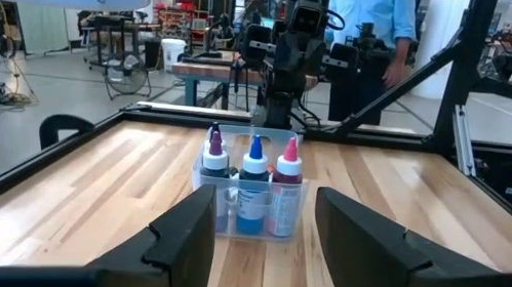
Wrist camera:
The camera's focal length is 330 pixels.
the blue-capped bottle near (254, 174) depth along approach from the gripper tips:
0.23 meters
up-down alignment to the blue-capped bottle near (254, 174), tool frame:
0.10 meters down
